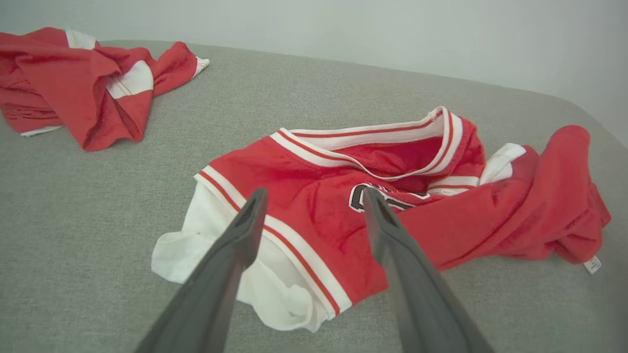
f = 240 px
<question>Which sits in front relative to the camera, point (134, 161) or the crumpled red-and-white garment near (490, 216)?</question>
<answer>the crumpled red-and-white garment near (490, 216)</answer>
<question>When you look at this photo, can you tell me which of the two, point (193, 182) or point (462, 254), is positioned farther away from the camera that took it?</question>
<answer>point (193, 182)</answer>
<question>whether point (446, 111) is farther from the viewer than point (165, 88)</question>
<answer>no</answer>
